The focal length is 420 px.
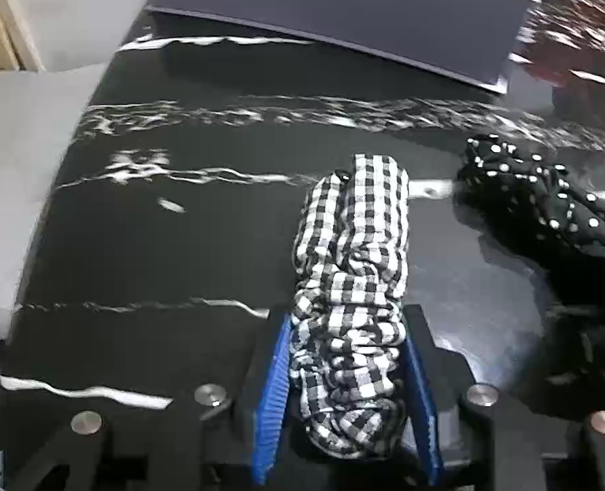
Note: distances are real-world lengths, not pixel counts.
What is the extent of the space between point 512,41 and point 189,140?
0.16 metres

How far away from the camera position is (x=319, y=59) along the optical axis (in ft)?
0.66

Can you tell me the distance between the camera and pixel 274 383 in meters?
0.09

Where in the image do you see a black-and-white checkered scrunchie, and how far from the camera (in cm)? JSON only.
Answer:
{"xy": [354, 258], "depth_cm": 12.0}

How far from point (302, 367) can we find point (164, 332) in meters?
0.06

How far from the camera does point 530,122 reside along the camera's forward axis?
0.601ft

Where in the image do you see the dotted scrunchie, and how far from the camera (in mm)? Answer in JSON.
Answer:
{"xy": [524, 183], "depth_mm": 135}

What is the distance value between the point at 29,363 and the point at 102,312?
0.04 m

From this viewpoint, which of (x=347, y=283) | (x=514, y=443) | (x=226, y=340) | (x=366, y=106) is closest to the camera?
(x=514, y=443)

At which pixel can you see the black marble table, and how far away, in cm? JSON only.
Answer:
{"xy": [157, 244], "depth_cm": 15.3}

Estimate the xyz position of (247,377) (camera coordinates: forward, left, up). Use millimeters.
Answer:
(91, 13, -30)

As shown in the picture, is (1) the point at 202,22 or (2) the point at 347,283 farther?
(1) the point at 202,22

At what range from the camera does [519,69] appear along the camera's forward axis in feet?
0.67

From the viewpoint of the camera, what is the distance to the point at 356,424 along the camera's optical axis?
97 mm

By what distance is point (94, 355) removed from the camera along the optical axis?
0.13m

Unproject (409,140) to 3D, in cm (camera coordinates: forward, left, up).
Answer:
(17.6, -4.7, 4.6)

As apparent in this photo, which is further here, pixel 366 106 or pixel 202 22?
pixel 202 22

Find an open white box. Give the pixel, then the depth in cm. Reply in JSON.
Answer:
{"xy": [334, 0], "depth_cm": 18.4}

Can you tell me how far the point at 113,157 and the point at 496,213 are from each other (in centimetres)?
16.7

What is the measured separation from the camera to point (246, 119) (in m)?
0.18

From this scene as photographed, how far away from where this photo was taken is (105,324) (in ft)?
0.45
